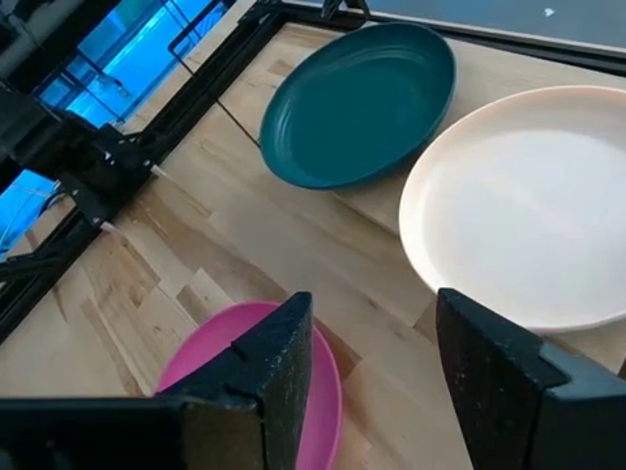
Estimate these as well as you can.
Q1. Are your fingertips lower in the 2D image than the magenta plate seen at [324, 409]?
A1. No.

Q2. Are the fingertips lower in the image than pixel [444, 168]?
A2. Yes.

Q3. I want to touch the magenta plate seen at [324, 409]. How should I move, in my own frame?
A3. Estimate: 2.1 centimeters to the left, 19.4 centimeters down and 17.4 centimeters forward.

